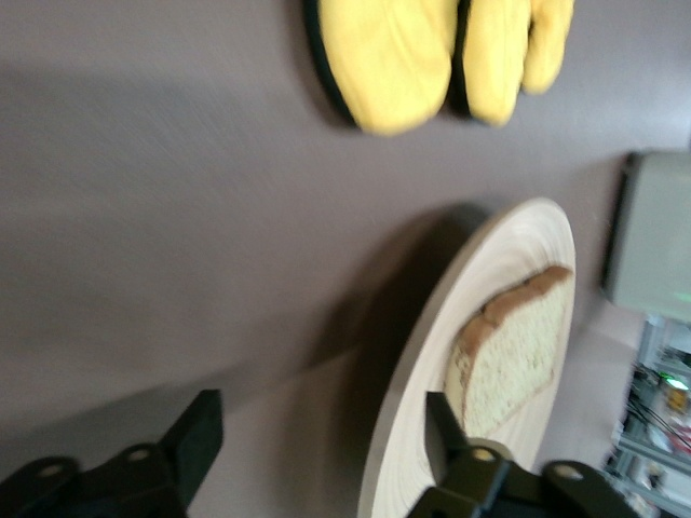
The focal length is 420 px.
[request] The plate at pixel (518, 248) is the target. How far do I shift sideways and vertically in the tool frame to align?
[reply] 12.1 centimeters to the right, then 6.2 centimeters up
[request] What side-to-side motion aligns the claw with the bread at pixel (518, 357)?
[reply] 13.3 centimeters to the right
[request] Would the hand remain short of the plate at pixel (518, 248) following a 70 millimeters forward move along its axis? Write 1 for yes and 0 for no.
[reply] 1
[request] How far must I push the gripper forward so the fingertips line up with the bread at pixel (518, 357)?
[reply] Around 13.6 centimeters
